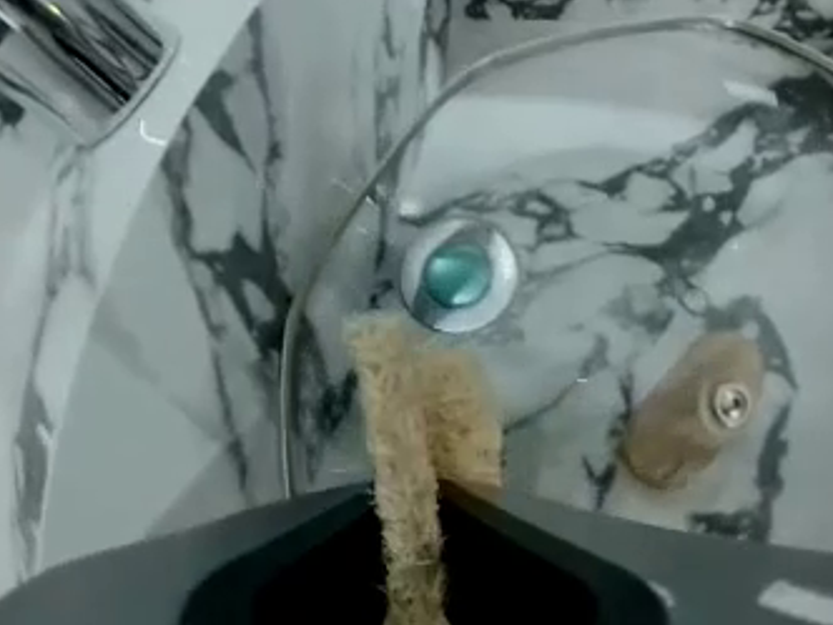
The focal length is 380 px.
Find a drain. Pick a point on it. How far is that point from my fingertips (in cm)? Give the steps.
Where the fingertips would meet: at (443, 477), depth ≈ 11.0 cm
Drain: at (457, 279), depth ≈ 18.5 cm
Forward = object depth - fingertip depth = 18.5 - 11.0 = 7.5 cm
Right of the fingertips ≈ 1.2 cm
Down from the fingertips ≈ -6.5 cm
Distance = √(forward² + right² + down²) = √(7.5² + 1.2² + (-6.5)²) = 10.0 cm
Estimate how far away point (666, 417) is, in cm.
12.5
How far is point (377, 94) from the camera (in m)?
0.156
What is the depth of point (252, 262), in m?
0.110
